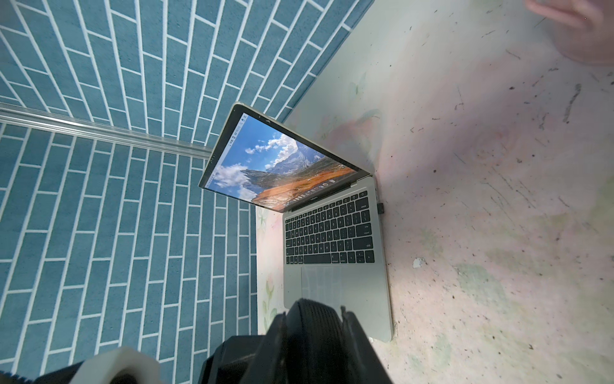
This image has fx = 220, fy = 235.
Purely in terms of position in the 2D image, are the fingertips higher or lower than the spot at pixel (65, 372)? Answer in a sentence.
The fingertips are higher in the 2D image.
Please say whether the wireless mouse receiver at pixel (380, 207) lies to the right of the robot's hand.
yes
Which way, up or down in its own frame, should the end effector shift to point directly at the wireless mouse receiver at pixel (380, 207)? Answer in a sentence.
For pointing at the wireless mouse receiver at pixel (380, 207), the required vertical shift in the tool frame is down.
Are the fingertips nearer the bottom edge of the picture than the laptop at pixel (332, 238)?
Yes.
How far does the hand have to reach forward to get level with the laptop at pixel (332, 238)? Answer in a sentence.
The axial distance from the jaws to the laptop at pixel (332, 238) is 25.9 centimetres.
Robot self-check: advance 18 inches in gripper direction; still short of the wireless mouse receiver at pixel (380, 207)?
no
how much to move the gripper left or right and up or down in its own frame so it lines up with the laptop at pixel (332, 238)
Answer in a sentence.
To center the laptop at pixel (332, 238) on the tool axis, the gripper moves 3.9 centimetres right and 14.8 centimetres down.
